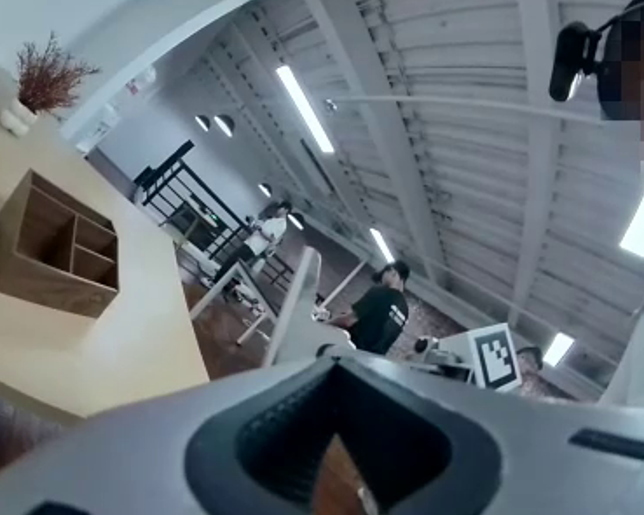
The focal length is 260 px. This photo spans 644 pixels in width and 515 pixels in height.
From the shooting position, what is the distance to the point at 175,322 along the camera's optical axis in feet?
2.046

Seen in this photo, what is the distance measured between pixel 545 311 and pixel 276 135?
511.1cm

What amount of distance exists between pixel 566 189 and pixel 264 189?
4566 mm

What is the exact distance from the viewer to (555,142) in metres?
1.298

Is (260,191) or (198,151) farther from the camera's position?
(260,191)

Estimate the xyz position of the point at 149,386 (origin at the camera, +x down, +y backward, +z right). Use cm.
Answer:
(22.0, -38.5, -28.7)

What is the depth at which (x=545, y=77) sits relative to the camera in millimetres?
936

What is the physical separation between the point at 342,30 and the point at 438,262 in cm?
354.2

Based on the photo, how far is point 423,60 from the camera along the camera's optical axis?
1.723 metres

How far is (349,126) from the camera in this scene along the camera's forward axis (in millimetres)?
3193

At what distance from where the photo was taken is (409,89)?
2.094 m

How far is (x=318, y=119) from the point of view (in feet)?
8.753

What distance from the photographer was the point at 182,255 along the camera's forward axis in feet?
10.594

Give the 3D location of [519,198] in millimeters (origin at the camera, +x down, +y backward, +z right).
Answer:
(-539, -2111, 1901)

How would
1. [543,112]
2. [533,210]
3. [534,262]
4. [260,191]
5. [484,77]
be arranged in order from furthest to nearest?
[260,191]
[534,262]
[533,210]
[484,77]
[543,112]

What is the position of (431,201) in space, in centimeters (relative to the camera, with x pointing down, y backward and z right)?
(-73.3, -328.0, 146.8)

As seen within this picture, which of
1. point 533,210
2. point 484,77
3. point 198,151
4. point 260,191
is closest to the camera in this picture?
point 484,77

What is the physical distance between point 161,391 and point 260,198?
4.577m

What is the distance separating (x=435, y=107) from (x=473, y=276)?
9.629ft

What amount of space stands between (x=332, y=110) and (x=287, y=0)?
4.618ft

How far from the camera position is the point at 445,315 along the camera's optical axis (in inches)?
169.56

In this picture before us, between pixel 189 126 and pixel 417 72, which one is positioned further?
pixel 189 126
